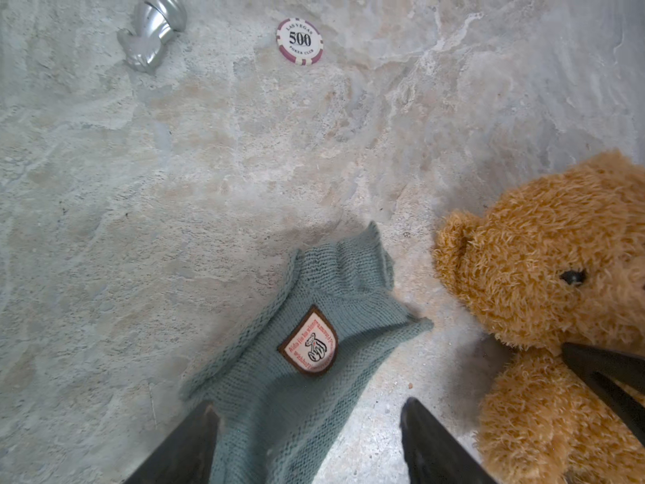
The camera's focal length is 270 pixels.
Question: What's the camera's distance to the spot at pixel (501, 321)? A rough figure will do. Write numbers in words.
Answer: One hundred ninety-one millimetres

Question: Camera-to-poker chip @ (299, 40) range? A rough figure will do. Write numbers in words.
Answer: Two hundred thirty-six millimetres

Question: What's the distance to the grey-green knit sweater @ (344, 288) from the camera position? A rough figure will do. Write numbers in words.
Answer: One hundred seventy-two millimetres

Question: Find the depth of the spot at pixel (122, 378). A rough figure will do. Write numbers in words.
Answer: One hundred forty-seven millimetres

